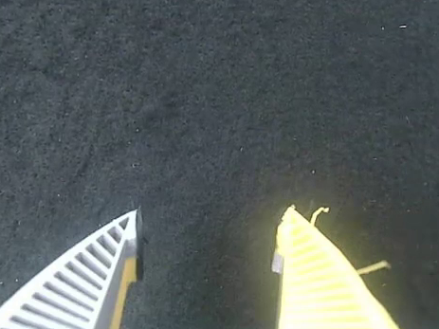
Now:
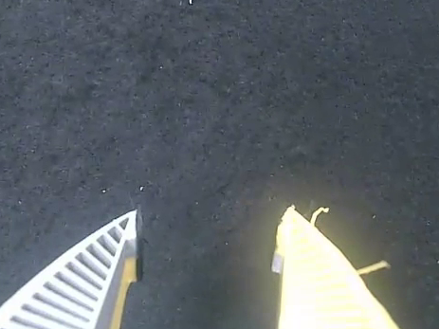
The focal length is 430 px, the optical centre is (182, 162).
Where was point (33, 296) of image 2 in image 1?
on the gripper
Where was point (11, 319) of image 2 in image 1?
on the gripper
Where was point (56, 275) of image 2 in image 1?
on the gripper
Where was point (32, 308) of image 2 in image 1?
on the gripper
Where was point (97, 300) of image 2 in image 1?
on the gripper
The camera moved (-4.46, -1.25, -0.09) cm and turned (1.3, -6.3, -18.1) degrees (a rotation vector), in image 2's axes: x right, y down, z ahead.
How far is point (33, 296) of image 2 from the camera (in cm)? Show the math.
Same point in image 1: it moves with the camera, so can't triangulate
Depth ~ 9.4 cm
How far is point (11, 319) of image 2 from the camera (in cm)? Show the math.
Same point in image 1: it moves with the camera, so can't triangulate
Depth ~ 8.7 cm
